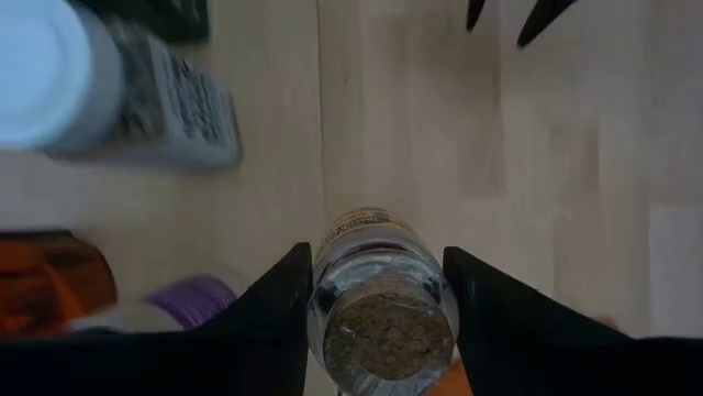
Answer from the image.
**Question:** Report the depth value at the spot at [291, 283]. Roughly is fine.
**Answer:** Around 78 millimetres

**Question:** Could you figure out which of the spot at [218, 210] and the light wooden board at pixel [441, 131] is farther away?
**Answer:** The light wooden board at pixel [441, 131]

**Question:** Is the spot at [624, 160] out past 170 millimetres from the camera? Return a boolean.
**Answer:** True

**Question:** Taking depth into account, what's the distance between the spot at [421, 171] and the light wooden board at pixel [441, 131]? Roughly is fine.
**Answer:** Around 41 millimetres

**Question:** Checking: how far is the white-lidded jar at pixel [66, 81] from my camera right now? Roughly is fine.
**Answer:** Around 88 millimetres

